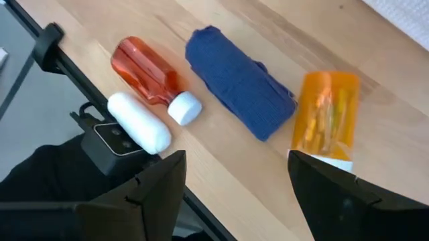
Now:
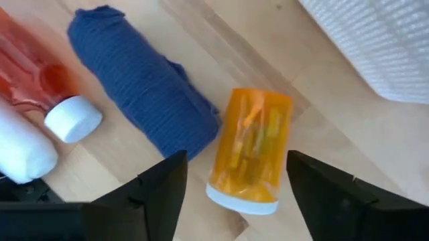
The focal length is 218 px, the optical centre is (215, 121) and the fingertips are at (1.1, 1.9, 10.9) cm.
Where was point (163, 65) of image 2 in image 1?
[250, 62]
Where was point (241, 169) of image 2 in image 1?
[315, 141]
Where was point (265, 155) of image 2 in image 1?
[337, 127]
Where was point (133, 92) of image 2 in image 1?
[229, 83]
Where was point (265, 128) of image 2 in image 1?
[335, 105]
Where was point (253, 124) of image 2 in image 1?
[324, 102]
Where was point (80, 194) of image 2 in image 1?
[188, 163]
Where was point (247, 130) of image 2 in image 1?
[319, 108]
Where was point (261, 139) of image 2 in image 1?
[332, 114]
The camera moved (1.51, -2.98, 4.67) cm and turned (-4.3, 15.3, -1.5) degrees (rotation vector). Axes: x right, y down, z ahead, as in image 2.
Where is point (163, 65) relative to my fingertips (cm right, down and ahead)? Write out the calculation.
Same point in image 1: (250, 62)
Lens distortion: small
Without the rotation = (250, 62) rotated by (4.3, -15.3, 1.5) degrees = (193, 45)
Disparity in x = 193 − 163 = 30 px
Pixels from centre = 193 − 215 = -22 px
Depth = (focal length × move right − pixels from centre × move ahead) ÷ disparity = (218 × 1.51 − (-22) × 4.67) ÷ 30 = (329.18 − (-102.74)) ÷ 30 = 431.92 ÷ 30 = 14.4 cm
Right of the camera = (x − centre x) × depth ÷ focal length = (163 − 215) × 14.4 ÷ 218 = -3.4 cm
Down from the camera = (y − centre y) × depth ÷ focal length = (65 − 121) × 14.4 ÷ 218 = -3.7 cm
From the fingertips = (right, down, depth) − fingertips = (-3.4, -3.7, 14.4) − (1.1, 1.9, 10.9) = (-4.5, -5.6, 3.5) cm
Between the fingers? no
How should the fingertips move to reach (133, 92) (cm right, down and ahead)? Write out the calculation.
Same point in image 1: (229, 83)
Lens distortion: small
Without the rotation = (229, 83) rotated by (4.3, -15.3, 1.5) degrees = (171, 65)
Disparity in x = 171 − 133 = 38 px
Pixels from centre = 171 − 215 = -44 px
Depth = (focal length × move right − pixels from centre × move ahead) ÷ disparity = (218 × 1.51 − (-44) × 4.67) ÷ 38 = (329.18 − (-205.48)) ÷ 38 = 534.66 ÷ 38 = 14.1 cm
Right of the camera = (x − centre x) × depth ÷ focal length = (133 − 215) × 14.1 ÷ 218 = -5.3 cm
Down from the camera = (y − centre y) × depth ÷ focal length = (92 − 121) × 14.1 ÷ 218 = -1.9 cm
From the fingertips = (right, down, depth) − fingertips = (-5.3, -1.9, 14.1) − (1.1, 1.9, 10.9) = (-6.4, -3.8, 3.2) cm
Between the fingers? no
